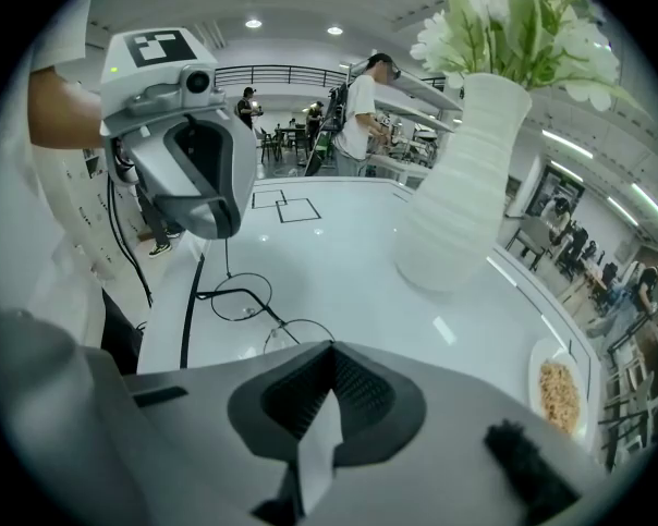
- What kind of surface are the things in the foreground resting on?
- They are resting on a glossy white tabletop with black lines marked on it.
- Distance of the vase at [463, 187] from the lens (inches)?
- 3.7 inches
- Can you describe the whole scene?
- A gripper with dark jaws is at the bottom of the view, facing a glossy white table with black outlines and circles on it. A white vase of white flowers and a plate of small tan pieces are on the right, while another gripper device with a black and white marker is on the left, beside a person's arm. Behind the table is a bright, spacious room with several people, chairs, a railing and ceiling lights.
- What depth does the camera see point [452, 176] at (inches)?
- 3.9 inches
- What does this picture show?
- It shows a wide-angle view from a gripper over a white table with a vase of flowers, a plate of food and another gripper device, in a large indoor room with people.
